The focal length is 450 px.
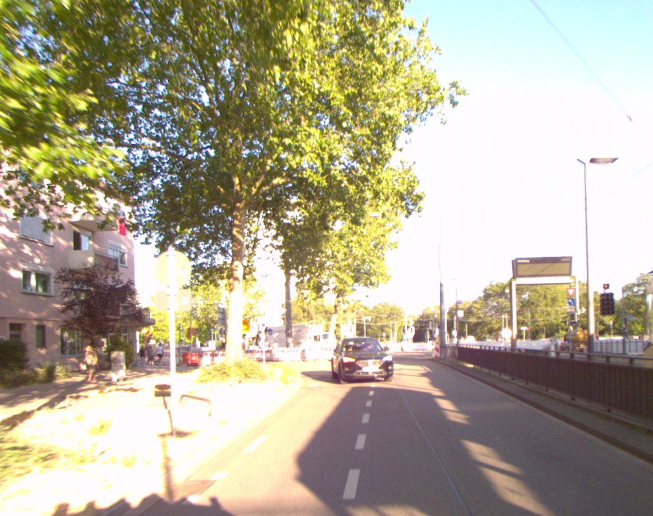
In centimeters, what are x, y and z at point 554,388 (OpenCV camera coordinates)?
(481, 270, 859)

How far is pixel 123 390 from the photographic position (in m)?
15.4

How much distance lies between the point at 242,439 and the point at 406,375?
11.3 metres

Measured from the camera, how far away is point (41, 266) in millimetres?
25746

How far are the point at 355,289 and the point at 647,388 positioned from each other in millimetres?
28164

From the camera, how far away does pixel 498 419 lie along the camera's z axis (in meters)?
7.74

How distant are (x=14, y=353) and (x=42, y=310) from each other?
5108mm

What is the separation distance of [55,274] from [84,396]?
14725 mm

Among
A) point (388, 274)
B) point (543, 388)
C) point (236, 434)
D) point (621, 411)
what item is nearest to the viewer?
point (621, 411)

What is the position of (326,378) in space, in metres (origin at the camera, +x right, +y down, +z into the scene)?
(0.07, 5.14, 18.60)

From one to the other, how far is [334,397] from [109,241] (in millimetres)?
24589

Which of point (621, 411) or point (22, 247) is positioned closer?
point (621, 411)

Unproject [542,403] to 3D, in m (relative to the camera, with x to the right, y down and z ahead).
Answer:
(4.53, 2.98, 8.52)

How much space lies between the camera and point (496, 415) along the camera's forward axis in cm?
818

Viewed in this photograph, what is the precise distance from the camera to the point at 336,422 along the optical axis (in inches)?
339

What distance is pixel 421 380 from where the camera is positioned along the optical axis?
15316 millimetres

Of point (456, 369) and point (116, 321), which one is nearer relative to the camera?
point (456, 369)

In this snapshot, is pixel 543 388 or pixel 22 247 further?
pixel 22 247

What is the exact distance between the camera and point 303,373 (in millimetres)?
22087

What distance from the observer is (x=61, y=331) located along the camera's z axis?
2664 cm

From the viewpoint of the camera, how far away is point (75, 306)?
980 inches

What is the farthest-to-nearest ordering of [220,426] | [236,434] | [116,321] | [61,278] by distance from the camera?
[116,321], [61,278], [220,426], [236,434]

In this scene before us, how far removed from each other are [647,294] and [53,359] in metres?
27.7
